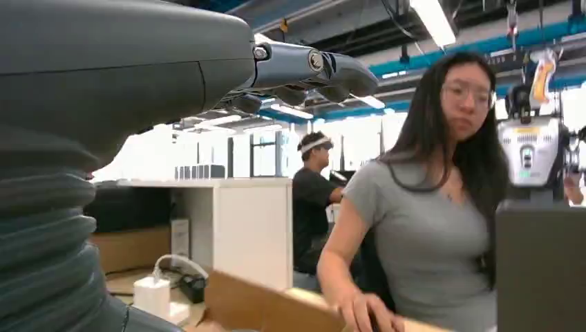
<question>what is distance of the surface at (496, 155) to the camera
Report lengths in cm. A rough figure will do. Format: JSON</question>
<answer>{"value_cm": 70}</answer>
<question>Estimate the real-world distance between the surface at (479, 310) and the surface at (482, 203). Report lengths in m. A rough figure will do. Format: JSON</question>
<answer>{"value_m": 0.24}</answer>
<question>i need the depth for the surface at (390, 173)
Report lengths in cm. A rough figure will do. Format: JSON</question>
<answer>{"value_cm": 70}</answer>
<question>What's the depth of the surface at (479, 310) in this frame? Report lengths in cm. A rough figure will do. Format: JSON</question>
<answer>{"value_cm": 64}</answer>
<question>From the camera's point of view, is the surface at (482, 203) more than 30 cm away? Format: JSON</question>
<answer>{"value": true}</answer>
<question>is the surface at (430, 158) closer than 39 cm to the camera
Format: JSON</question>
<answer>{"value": false}</answer>
